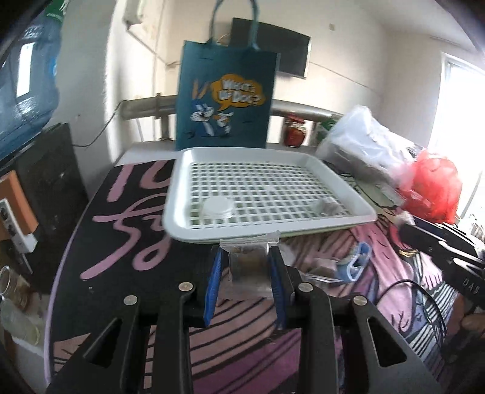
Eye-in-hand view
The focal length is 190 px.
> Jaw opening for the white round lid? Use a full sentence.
The width of the white round lid is 3.9 cm.
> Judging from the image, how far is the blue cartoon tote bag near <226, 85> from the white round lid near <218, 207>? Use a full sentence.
The segment joining the blue cartoon tote bag near <226, 85> and the white round lid near <218, 207> has a length of 35.0 cm.
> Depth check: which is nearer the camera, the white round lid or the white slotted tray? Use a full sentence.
Looking at the white round lid and the white slotted tray, the camera sits closer to the white round lid.
